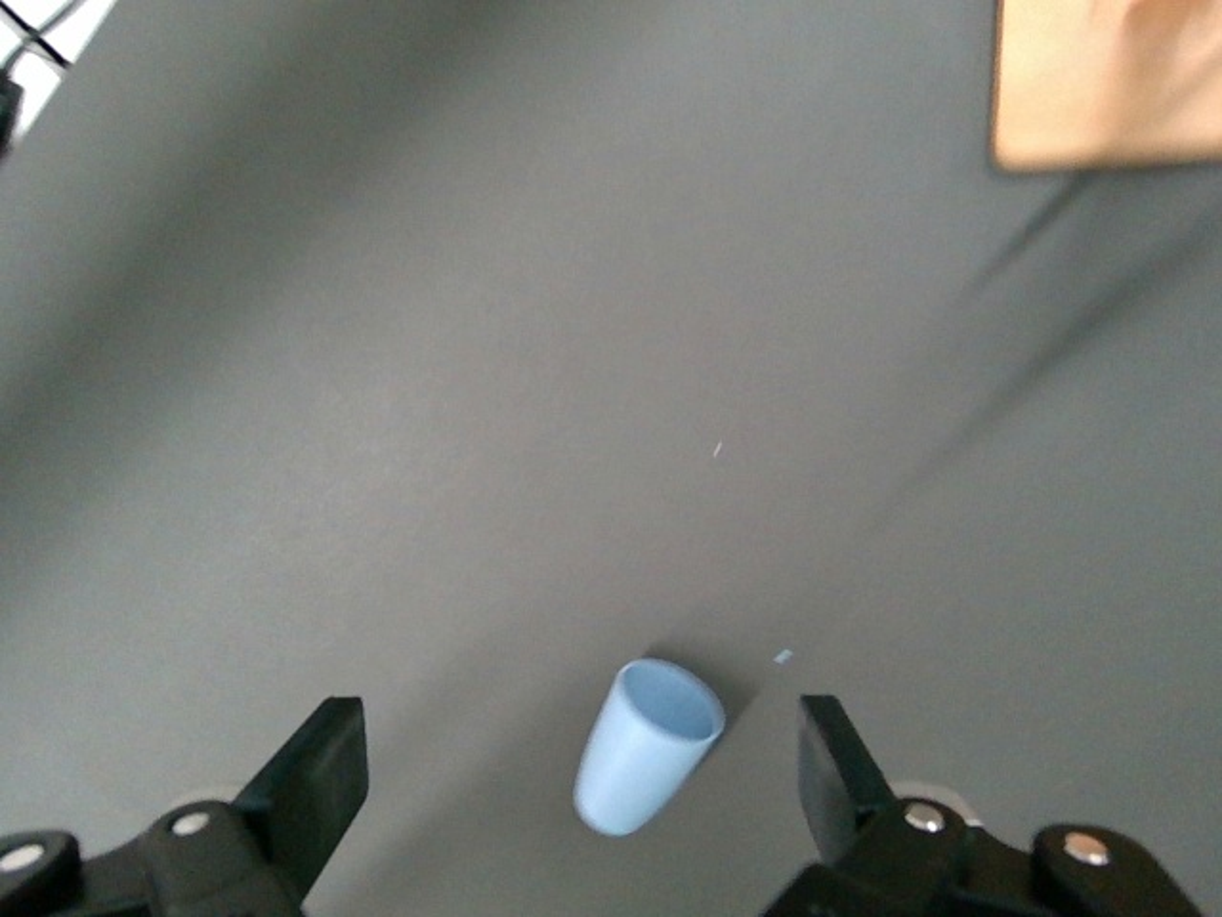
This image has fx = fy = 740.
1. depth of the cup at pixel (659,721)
51.3 centimeters
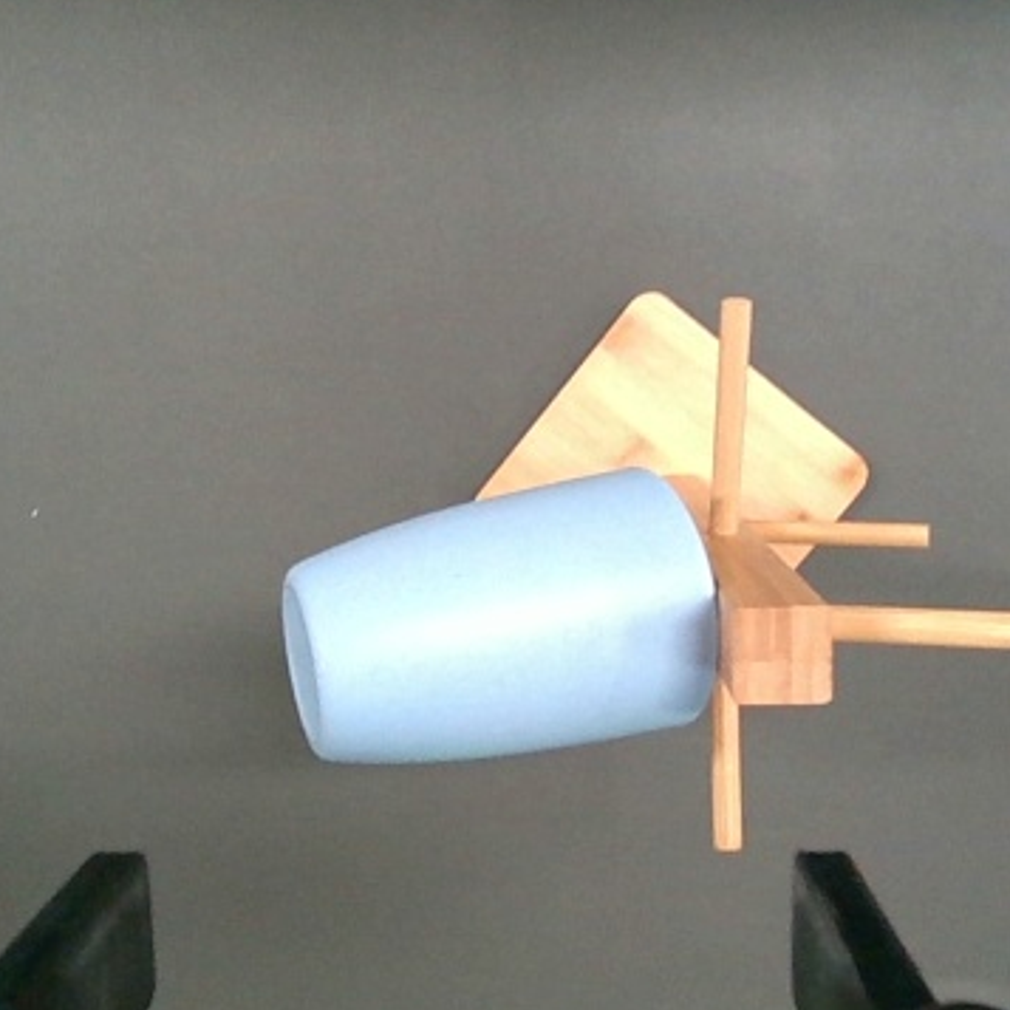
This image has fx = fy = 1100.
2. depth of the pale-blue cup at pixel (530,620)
28.7 centimeters
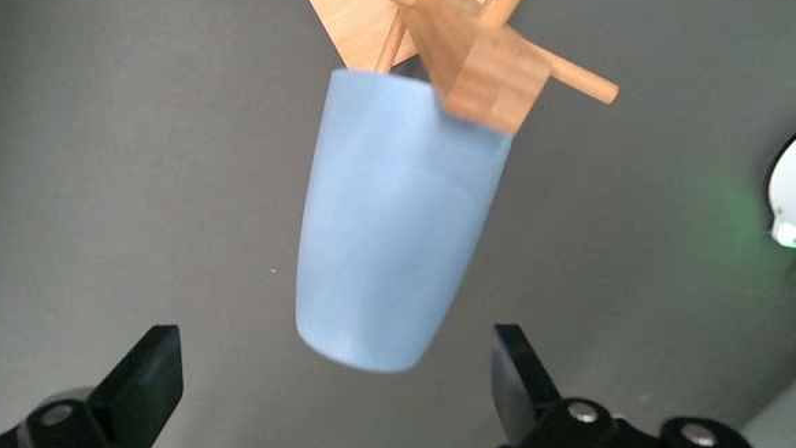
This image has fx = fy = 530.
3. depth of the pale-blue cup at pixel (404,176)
18.9 centimeters
